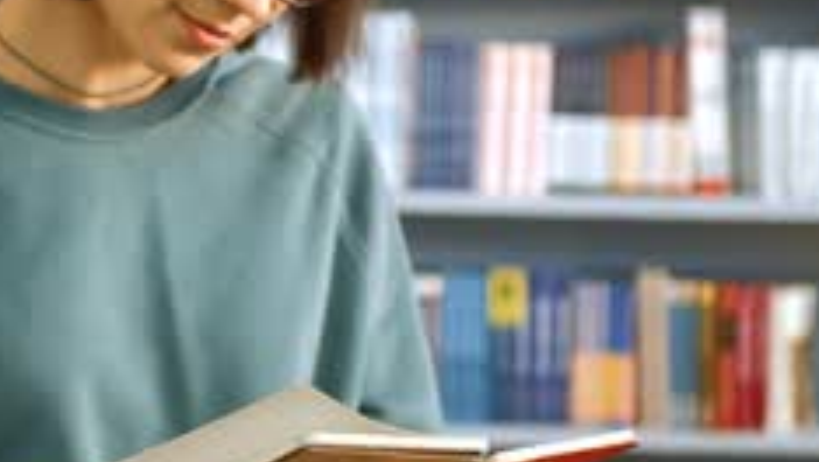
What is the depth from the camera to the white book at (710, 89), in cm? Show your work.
Edges: (705, 6), (709, 194)
Real size across the view ≈ 28.4 cm
Size in pixels = √((709 − 705)² + (194 − 6)²) = 188 px
Focal length ≈ 2480 px
Depth = focal length × real size ÷ size in pixels = 2480 × 28.4 ÷ 188 = 374.6 cm
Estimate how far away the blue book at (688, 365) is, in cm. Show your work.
Edges: (687, 286), (687, 426)
Real size across the view ≈ 21.3 cm
Size in pixels = 426 − 286 = 140 px
Depth = focal length × real size ÷ size in pixels = 2480 × 21.3 ÷ 140 = 377.3 cm
